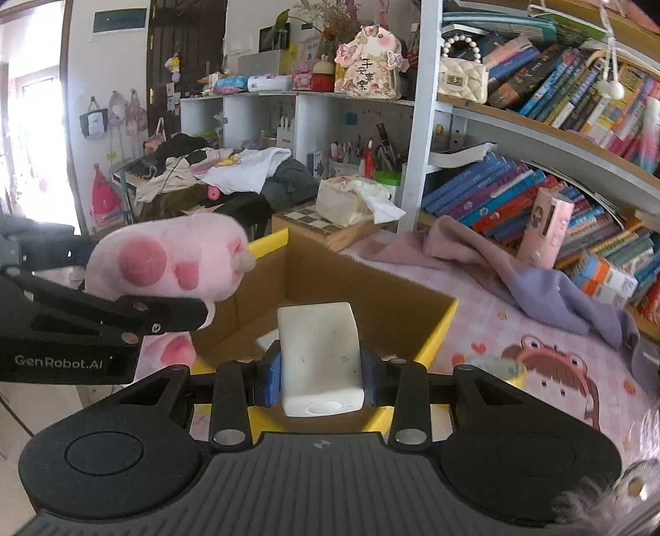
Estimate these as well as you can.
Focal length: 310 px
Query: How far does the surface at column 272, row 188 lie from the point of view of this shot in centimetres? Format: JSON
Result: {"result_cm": 74.9}
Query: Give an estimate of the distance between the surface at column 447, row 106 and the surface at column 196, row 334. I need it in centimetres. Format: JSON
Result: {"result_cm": 67.1}
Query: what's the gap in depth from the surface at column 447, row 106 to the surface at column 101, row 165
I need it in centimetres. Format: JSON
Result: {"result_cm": 129.5}
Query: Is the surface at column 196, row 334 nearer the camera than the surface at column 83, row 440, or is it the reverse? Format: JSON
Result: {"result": "surface at column 83, row 440"}
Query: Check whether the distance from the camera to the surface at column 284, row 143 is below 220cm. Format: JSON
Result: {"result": true}
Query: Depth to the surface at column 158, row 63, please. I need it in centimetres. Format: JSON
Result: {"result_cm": 166.4}
